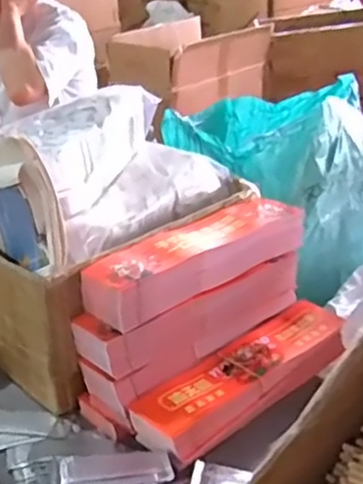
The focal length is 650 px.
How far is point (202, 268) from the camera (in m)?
0.82
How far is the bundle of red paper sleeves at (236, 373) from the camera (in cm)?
85.8
